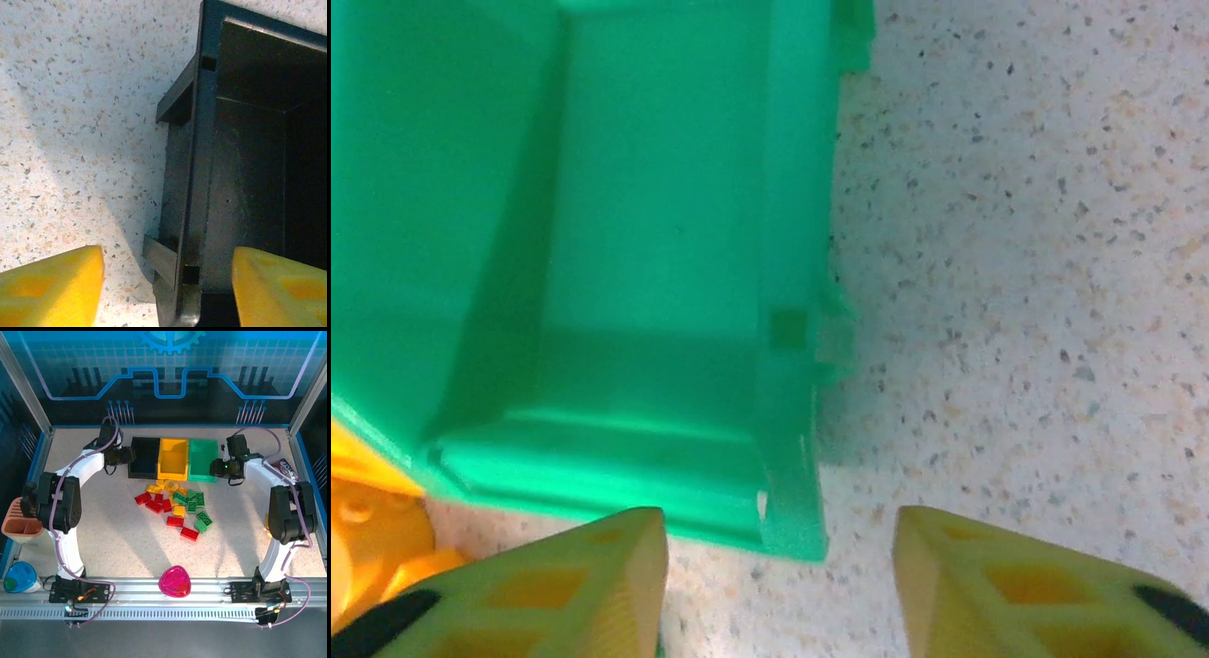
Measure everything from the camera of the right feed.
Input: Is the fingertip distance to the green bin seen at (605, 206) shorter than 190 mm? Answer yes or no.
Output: Yes.
